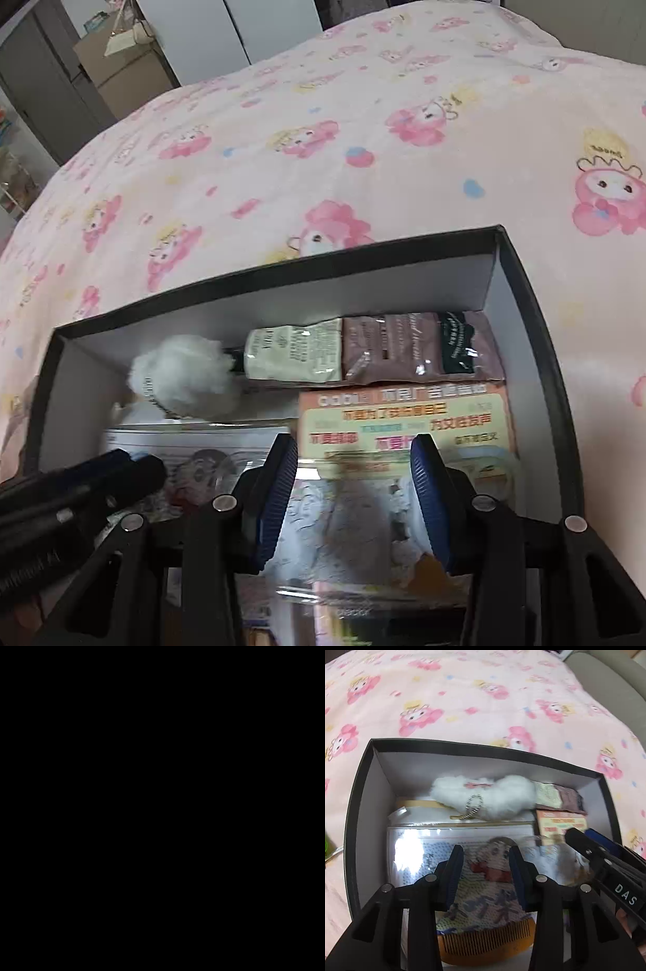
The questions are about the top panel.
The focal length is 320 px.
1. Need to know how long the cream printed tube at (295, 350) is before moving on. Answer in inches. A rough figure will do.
It measures roughly 2 in.
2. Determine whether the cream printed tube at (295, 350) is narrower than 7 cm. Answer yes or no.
yes
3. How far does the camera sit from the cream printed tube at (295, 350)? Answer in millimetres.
Roughly 159 mm.
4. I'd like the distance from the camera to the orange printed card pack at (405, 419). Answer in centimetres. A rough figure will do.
15 cm or so.
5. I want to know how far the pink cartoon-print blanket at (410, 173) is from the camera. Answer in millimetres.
Roughly 227 mm.
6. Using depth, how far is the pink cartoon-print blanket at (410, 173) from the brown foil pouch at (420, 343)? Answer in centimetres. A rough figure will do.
Best guess: 16 cm.
